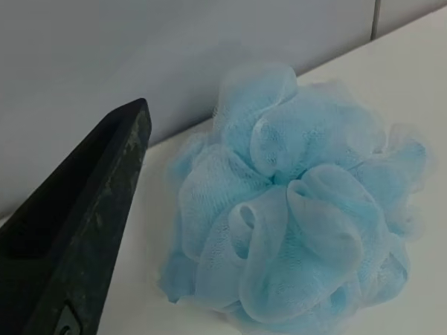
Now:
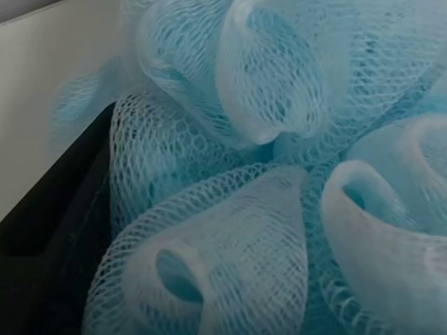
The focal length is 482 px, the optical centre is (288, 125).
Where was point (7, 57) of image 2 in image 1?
[169, 161]
